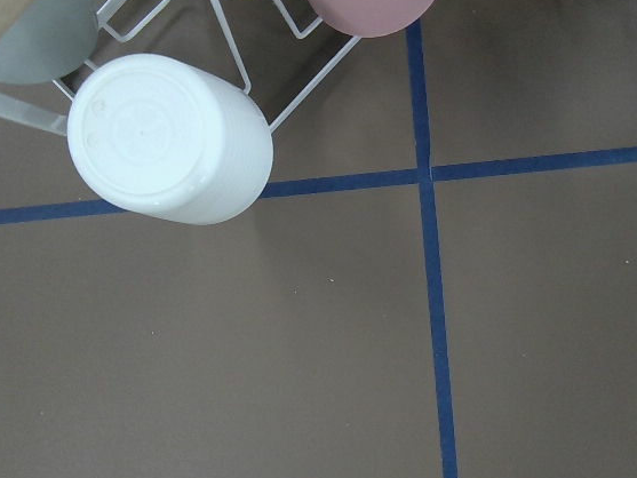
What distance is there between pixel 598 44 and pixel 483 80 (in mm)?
76

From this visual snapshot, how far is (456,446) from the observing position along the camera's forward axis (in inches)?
14.12

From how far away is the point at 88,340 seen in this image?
363mm

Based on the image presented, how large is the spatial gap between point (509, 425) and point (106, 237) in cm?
29.9

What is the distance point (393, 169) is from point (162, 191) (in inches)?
7.48

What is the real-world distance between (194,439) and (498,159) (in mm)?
278

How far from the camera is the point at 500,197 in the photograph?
0.347 m

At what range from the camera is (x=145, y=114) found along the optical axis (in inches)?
7.52

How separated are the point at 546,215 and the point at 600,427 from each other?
5.80 inches

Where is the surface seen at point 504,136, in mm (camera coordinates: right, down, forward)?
(121, -66, 344)

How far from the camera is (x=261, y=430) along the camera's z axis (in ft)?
1.191

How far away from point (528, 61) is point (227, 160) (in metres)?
0.234

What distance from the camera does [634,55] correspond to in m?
0.338

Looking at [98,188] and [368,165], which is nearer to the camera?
[98,188]

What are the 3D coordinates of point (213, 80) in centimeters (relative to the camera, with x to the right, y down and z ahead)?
(-4.1, -6.2, 20.8)

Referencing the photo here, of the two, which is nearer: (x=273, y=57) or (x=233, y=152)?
(x=233, y=152)

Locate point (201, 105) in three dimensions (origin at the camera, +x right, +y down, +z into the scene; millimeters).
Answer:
(-42, -48, 191)

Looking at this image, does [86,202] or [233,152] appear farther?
[86,202]

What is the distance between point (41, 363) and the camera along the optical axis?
365 mm

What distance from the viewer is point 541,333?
35.1 cm

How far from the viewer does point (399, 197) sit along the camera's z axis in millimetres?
349
